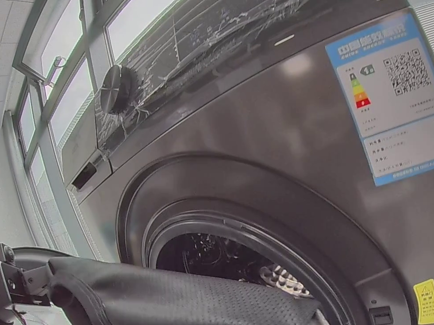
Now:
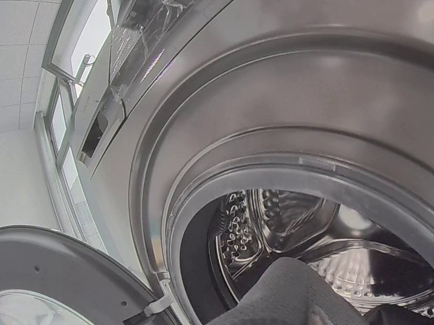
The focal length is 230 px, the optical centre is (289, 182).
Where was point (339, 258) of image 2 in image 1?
hidden
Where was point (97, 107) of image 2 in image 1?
[87, 158]
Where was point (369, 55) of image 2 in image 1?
[255, 171]
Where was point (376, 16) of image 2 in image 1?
[258, 151]
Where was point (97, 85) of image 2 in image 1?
[86, 138]
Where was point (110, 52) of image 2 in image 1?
[96, 120]
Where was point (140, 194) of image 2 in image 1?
[124, 224]
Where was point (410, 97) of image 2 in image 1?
[277, 196]
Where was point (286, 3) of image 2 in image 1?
[211, 132]
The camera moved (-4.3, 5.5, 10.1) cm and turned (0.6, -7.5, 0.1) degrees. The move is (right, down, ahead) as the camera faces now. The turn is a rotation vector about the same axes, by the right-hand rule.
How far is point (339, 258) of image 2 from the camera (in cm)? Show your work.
In image 1: hidden, so can't triangulate
Depth by eye ≈ 48.2 cm
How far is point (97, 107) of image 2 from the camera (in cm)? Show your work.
In image 1: (87, 158)
Lens distortion: too large to triangulate
Depth by eye ≈ 21.1 cm
